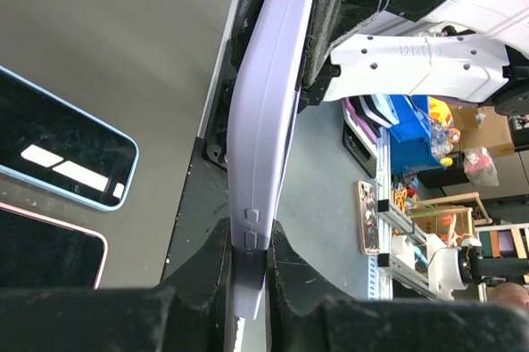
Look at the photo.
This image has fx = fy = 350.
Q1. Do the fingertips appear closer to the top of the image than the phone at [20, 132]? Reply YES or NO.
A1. NO

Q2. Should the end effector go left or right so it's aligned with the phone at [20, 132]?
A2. Left

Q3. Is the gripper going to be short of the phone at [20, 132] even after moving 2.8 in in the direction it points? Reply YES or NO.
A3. YES

